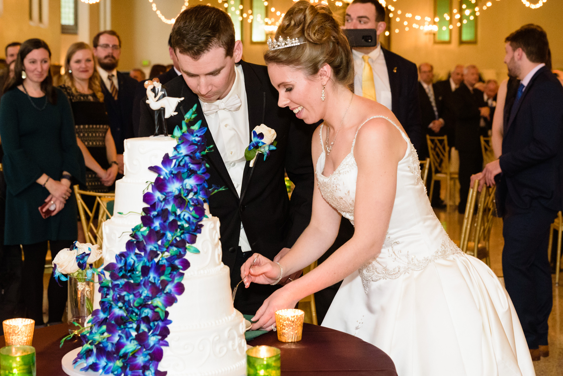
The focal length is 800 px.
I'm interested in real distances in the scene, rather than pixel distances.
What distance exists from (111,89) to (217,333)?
4232mm

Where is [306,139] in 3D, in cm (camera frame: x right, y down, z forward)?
(9, -17, 283)

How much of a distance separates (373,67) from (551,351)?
6.08 ft

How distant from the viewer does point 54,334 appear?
201 cm

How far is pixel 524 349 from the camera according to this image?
237cm

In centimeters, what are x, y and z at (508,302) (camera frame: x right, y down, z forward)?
(66, 33, 237)

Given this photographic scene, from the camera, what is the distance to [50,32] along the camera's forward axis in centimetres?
1635

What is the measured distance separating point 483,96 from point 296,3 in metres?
10.5

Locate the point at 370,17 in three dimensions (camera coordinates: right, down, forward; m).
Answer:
(0.50, -0.96, 4.53)

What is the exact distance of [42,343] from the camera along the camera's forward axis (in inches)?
75.7

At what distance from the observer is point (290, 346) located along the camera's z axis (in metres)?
1.91

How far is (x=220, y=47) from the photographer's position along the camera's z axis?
2348 mm

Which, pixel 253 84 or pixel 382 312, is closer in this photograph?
pixel 382 312

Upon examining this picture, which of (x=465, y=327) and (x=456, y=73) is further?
(x=456, y=73)

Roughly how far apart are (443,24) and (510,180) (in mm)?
17529

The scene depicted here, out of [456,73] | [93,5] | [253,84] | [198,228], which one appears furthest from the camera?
[93,5]

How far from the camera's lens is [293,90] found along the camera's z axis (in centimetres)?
218

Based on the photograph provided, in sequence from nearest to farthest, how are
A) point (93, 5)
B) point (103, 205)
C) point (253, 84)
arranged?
point (253, 84)
point (103, 205)
point (93, 5)

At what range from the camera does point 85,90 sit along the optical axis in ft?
16.4

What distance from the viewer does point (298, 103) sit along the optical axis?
7.19 feet

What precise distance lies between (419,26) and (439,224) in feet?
63.7

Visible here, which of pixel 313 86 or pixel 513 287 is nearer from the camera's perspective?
pixel 313 86

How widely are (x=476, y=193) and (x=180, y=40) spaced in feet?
8.59
